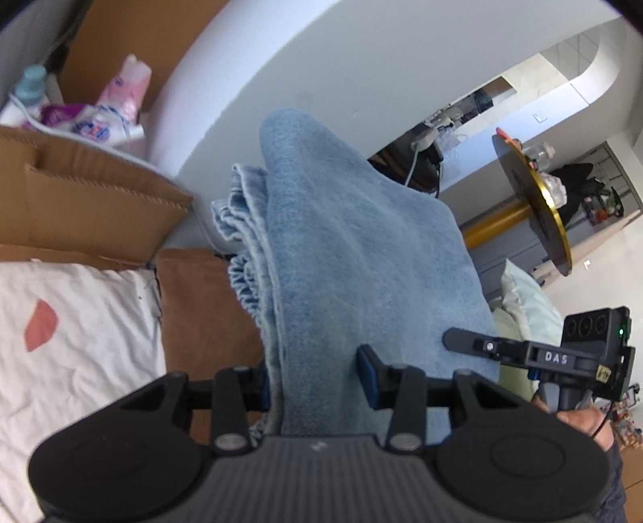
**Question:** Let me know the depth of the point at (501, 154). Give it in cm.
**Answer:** 85.9

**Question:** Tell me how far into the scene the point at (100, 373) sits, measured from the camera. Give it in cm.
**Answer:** 32.0

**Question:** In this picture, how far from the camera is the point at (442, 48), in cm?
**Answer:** 26.2

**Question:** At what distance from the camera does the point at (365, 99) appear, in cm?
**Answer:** 33.0

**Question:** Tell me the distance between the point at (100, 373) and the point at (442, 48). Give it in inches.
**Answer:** 25.0

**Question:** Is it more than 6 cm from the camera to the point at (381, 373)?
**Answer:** yes

